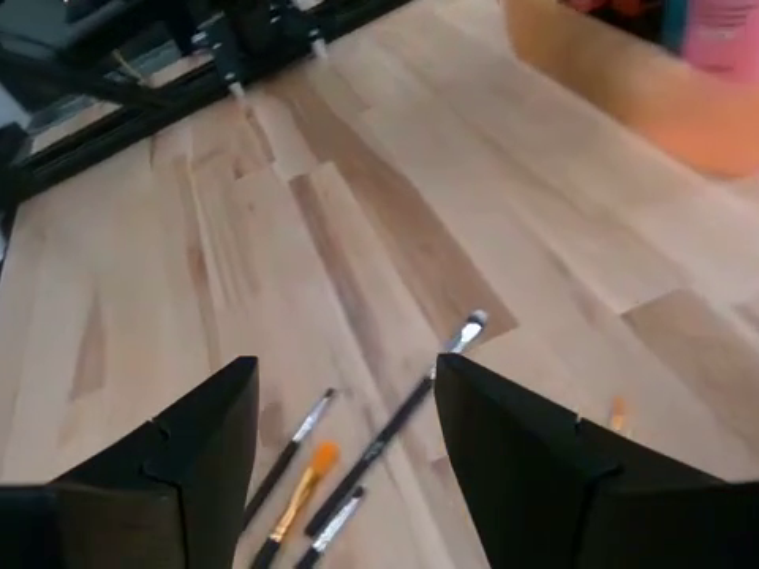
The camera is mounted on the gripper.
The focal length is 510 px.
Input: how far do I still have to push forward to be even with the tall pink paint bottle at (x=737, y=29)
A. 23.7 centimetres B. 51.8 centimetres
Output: A. 23.7 centimetres
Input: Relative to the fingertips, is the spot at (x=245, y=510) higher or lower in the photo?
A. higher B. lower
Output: B. lower
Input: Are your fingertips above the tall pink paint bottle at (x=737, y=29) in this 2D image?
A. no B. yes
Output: A. no
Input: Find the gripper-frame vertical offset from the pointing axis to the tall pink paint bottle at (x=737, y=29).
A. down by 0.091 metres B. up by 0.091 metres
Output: B. up by 0.091 metres
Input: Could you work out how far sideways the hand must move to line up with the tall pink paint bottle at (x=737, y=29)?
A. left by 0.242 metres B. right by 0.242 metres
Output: B. right by 0.242 metres
